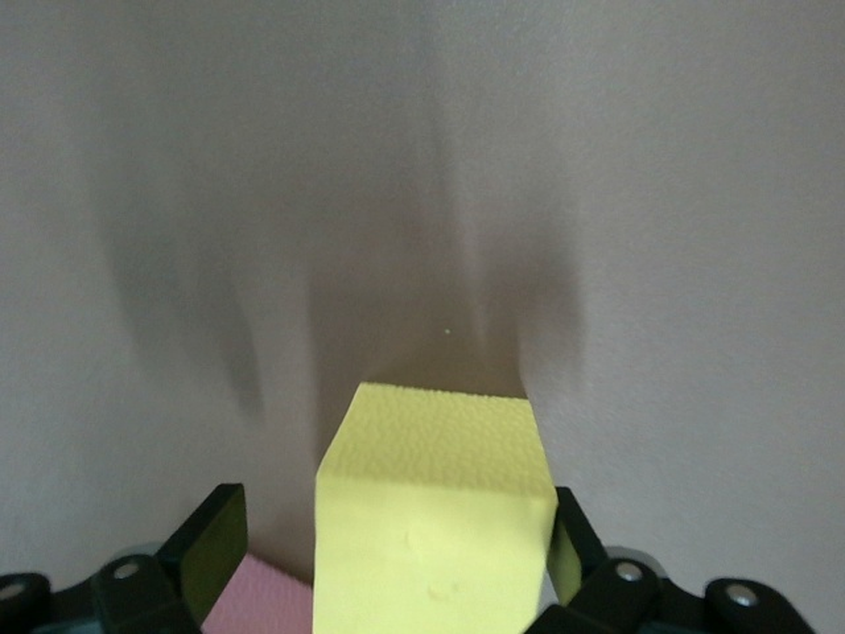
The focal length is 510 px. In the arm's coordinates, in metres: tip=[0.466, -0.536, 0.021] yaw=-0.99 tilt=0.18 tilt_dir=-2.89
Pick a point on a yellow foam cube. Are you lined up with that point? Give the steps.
Yellow foam cube: pixel (439, 501)
Spot straight below the gripper: (394, 516)
Error right in the picture ~ 0.015 m
Error up in the picture ~ 0.027 m
Picture right, in the arm's axes = (cos(yaw), sin(yaw)) = (cos(-0.99), sin(-0.99)) = (0.549, -0.836)
Picture up, in the arm's axes = (-sin(yaw), cos(yaw)) = (0.836, 0.549)
Move = error right * picture right + error up * picture up = 0.015 * (0.549, -0.836) + 0.027 * (0.836, 0.549) = (0.031, 0.002) m
New position = tip + move = (0.466, -0.536) + (0.031, 0.002) = (0.497, -0.534) m
Distance to move = sqrt(0.031**2 + 0.002**2) = 0.031 m
Lined up (within 0.02 m)? 0.031 >= 0.02, so no
